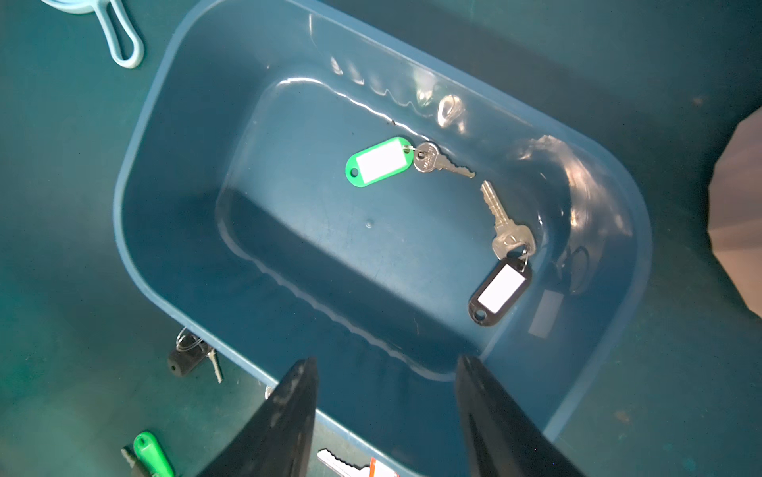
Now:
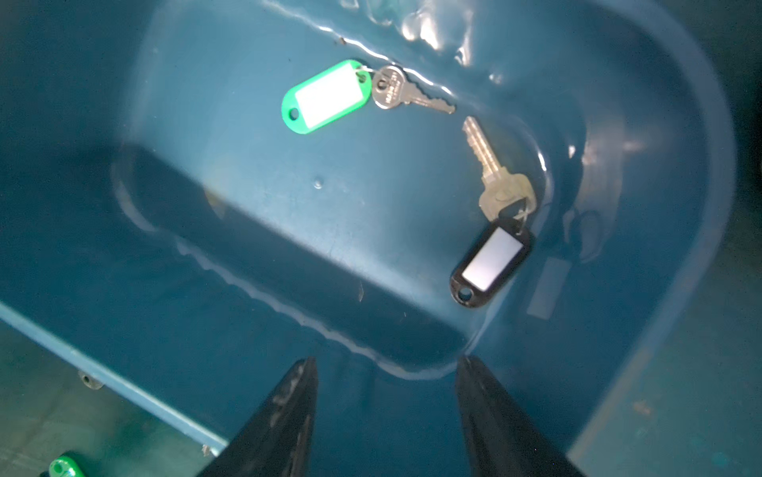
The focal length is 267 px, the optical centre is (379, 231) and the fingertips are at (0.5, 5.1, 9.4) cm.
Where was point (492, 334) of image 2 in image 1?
[501, 347]
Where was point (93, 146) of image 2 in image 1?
[206, 187]
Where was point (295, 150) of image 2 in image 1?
[353, 198]
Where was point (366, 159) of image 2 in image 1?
[406, 208]
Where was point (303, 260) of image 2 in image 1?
[354, 282]
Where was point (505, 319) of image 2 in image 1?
[510, 336]
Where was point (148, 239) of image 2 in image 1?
[238, 259]
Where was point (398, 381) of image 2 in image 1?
[426, 381]
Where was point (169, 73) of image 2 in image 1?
[263, 138]
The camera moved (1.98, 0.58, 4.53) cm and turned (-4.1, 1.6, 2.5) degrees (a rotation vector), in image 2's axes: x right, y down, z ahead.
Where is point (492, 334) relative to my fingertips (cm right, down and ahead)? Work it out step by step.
Match in image 1: (501, 347)
Lens distortion: small, but non-square pixels can throw off triangulation
Estimated depth ~ 13.5 cm
Right of the camera ~ 5.7 cm
Down from the camera ~ 4.9 cm
From the fingertips = (right, down, depth) - fingertips = (5.7, 4.9, 13.5) - (0.5, 5.1, 9.4) = (5.2, -0.2, 4.1) cm
Between the fingers? no
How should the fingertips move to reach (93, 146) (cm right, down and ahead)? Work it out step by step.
Match in image 1: (206, 187)
Lens distortion: small
With the camera's turn undone = (206, 187) rotated by (4.1, -1.6, -2.5) degrees = (190, 174)
Shift in x = 190 - 93 = 97 px
Pixels from centre = 190 - 379 = -189 px
Depth = (focal length * move right - pixels from centre * move ahead) / shift = (267 * 1.98 - (-189) * 4.53) / 97 = (528.66 - (-856.17)) / 97 = 1384.83 / 97 = 14.3 cm
Right of the camera ~ -15.3 cm
Down from the camera ~ -4.2 cm
From the fingertips = (right, down, depth) - fingertips = (-15.3, -4.2, 14.3) - (0.5, 5.1, 9.4) = (-15.8, -9.3, 4.9) cm
Between the fingers? no
